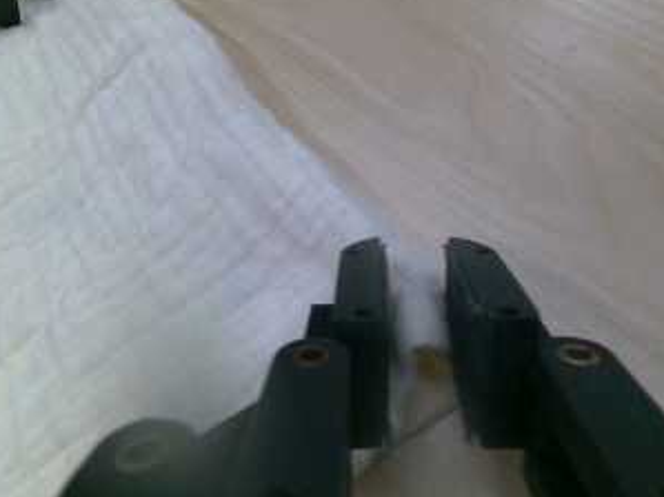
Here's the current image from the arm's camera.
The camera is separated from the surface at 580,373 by 6.0cm.
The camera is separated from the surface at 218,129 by 14.6cm.
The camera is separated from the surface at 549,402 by 6.0cm.
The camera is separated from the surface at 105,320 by 11.6cm.
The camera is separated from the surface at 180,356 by 10.2cm.
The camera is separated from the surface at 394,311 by 9.0cm.
